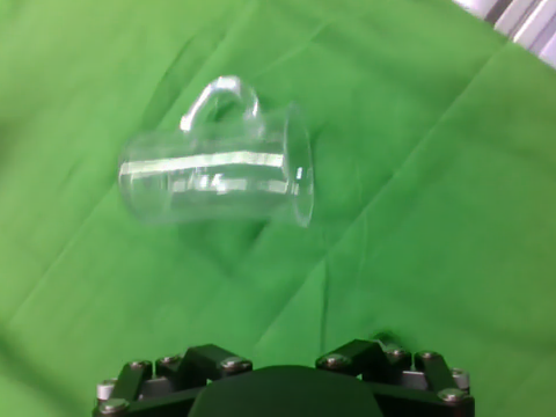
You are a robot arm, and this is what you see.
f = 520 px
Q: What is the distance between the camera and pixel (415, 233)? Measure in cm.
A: The camera is 41.4 centimetres from pixel (415, 233).
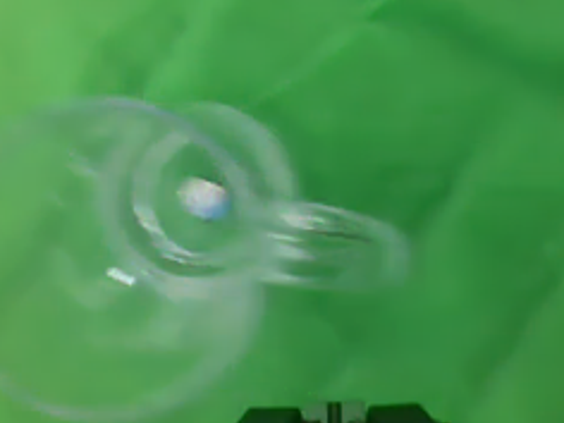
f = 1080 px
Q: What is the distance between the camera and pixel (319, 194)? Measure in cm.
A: The camera is 41.6 centimetres from pixel (319, 194).
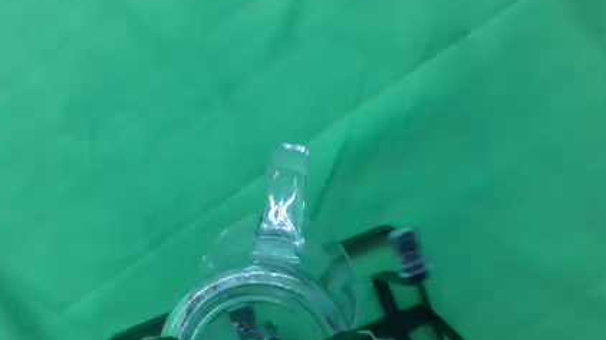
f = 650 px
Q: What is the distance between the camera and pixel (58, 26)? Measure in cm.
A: The camera is 38.3 centimetres from pixel (58, 26).
